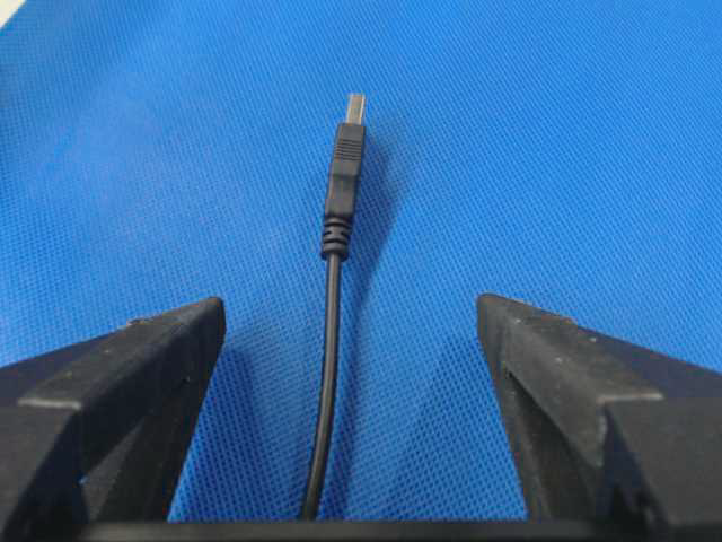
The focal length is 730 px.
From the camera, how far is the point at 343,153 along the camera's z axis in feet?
0.589

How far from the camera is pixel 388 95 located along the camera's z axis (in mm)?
215

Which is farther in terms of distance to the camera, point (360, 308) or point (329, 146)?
point (329, 146)

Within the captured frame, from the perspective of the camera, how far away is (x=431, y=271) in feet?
0.609

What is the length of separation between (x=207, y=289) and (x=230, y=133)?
52mm

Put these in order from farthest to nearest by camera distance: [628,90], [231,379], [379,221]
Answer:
1. [628,90]
2. [379,221]
3. [231,379]

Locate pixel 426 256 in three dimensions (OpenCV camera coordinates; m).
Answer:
(0.018, -0.006, 0.188)

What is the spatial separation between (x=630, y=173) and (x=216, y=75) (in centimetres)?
12.3

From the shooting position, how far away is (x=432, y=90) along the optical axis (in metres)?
0.216

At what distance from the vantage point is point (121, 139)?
8.13 inches

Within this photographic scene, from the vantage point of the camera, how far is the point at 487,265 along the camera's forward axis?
0.186 meters

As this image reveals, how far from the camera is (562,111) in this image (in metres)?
0.213

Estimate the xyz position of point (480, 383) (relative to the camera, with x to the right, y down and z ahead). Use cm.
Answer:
(2.9, 2.4, 17.0)

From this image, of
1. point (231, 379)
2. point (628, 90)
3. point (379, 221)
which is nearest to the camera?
point (231, 379)

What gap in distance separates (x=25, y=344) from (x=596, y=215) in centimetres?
14.7

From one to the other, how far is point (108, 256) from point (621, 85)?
6.06 inches

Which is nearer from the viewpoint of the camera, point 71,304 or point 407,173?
point 71,304

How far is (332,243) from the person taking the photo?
0.169m

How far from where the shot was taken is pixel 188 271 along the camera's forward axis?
18.5 cm

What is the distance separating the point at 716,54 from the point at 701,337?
0.099 metres

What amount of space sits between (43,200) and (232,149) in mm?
52

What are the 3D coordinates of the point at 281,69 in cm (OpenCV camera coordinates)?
(-2.3, -6.4, 22.1)

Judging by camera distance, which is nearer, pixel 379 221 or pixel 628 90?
pixel 379 221
